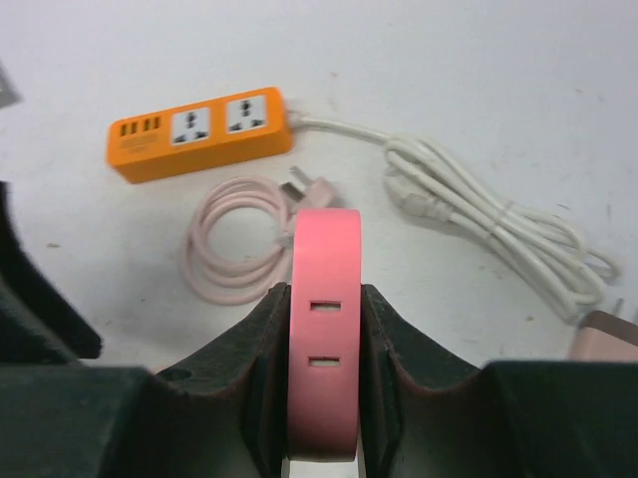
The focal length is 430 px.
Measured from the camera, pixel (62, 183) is 418 mm away.
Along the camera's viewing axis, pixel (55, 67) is 488 mm out.
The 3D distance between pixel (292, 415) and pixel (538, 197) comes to 287 mm.
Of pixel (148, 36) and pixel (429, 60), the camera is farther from pixel (148, 36).
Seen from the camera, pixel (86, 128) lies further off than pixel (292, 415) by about 341 mm.
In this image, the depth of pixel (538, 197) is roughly 318 mm.
